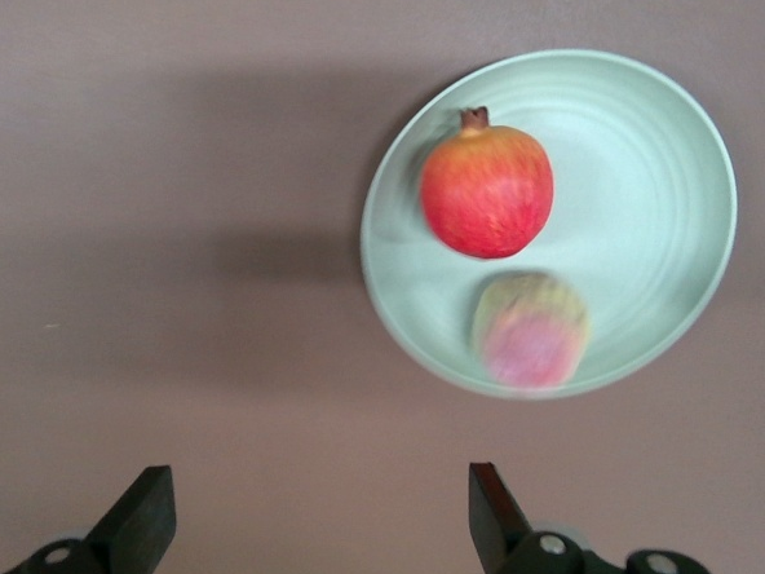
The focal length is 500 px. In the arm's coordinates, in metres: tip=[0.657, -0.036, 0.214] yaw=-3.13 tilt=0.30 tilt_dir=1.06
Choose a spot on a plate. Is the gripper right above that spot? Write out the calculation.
Plate: at (662, 173)
Going straight down, the gripper lands at: (379, 271)
Offset right in the picture: about 0.173 m
Offset up in the picture: about 0.068 m
Picture right, in the arm's axes = (cos(yaw), sin(yaw)) = (cos(-3.13), sin(-3.13)) = (-1.000, -0.012)
Picture up, in the arm's axes = (-sin(yaw), cos(yaw)) = (0.012, -1.000)
Move = offset right * picture right + offset up * picture up = 0.173 * (-1.000, -0.012) + 0.068 * (0.012, -1.000) = (-0.172, -0.070) m
Goal = tip + move = (0.657, -0.036) + (-0.172, -0.070) = (0.485, -0.106) m
Distance to move = sqrt((-0.172)^2 + (-0.070)^2) = 0.186 m
Lined up (within 0.02 m)? 0.186 >= 0.02, so no
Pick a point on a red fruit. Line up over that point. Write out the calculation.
Red fruit: at (487, 193)
Going straight down, the gripper lands at: (379, 271)
Offset right in the picture: about 0.062 m
Offset up in the picture: about 0.065 m
Picture right, in the arm's axes = (cos(yaw), sin(yaw)) = (cos(-3.13), sin(-3.13)) = (-1.000, -0.012)
Picture up, in the arm's axes = (-sin(yaw), cos(yaw)) = (0.012, -1.000)
Move = offset right * picture right + offset up * picture up = 0.062 * (-1.000, -0.012) + 0.065 * (0.012, -1.000) = (-0.061, -0.066) m
Goal = tip + move = (0.657, -0.036) + (-0.061, -0.066) = (0.596, -0.102) m
Distance to move = sqrt((-0.061)^2 + (-0.066)^2) = 0.090 m
Already lined up (within 0.02 m)? 0.090 >= 0.02, so no
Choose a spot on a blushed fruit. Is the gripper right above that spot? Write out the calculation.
Blushed fruit: at (530, 331)
Going straight down, the gripper lands at: (379, 271)
Offset right in the picture: about 0.095 m
Offset up in the picture: about -0.018 m
Picture right, in the arm's axes = (cos(yaw), sin(yaw)) = (cos(-3.13), sin(-3.13)) = (-1.000, -0.012)
Picture up, in the arm's axes = (-sin(yaw), cos(yaw)) = (0.012, -1.000)
Move = offset right * picture right + offset up * picture up = 0.095 * (-1.000, -0.012) + (-0.018) * (0.012, -1.000) = (-0.095, 0.017) m
Goal = tip + move = (0.657, -0.036) + (-0.095, 0.017) = (0.562, -0.019) m
Distance to move = sqrt((-0.095)^2 + 0.017^2) = 0.097 m
Lined up (within 0.02 m)? 0.097 >= 0.02, so no
